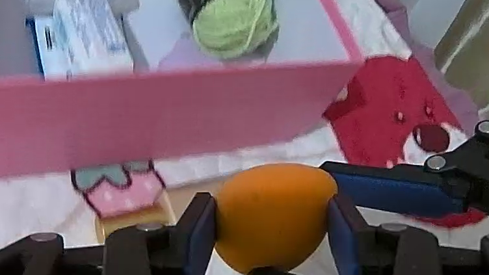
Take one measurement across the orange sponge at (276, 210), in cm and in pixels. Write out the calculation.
True span ≈ 3.5 cm
Endpoints: (276, 164), (276, 267)
Span in pixels = 267 - 164 = 103 px
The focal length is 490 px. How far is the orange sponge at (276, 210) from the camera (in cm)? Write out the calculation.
Depth = focal length · true span / span in pixels = 490 · 3.5 / 103 = 16.7 cm
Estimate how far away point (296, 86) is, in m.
0.328
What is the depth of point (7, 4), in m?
0.365
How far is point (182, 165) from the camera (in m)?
0.355
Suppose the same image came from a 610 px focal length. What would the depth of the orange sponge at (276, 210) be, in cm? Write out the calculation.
Depth = focal length · true span / span in pixels = 610 · 3.5 / 103 = 20.7 cm
